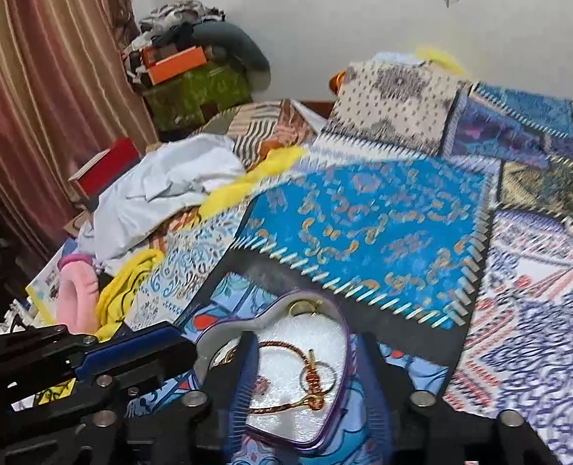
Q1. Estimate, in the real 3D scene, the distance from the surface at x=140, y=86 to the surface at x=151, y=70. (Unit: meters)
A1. 0.228

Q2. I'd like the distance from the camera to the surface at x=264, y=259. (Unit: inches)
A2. 9.9

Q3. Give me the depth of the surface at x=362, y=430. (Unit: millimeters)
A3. 148

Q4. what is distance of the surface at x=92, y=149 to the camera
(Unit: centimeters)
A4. 143.4

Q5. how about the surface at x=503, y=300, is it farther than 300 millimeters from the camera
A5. nope

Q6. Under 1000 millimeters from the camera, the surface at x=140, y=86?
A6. nope

